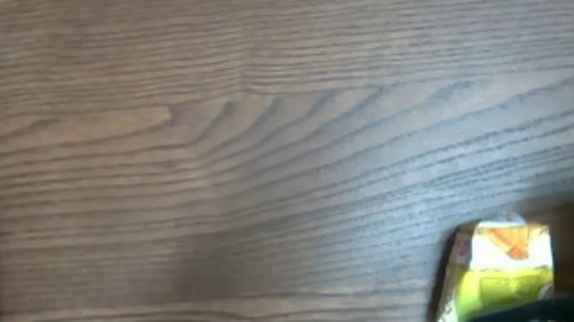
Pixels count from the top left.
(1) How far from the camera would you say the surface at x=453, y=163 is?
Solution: 351mm.
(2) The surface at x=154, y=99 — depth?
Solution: 377mm.
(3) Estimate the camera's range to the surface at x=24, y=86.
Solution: 388mm.
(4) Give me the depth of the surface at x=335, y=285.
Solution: 347mm.
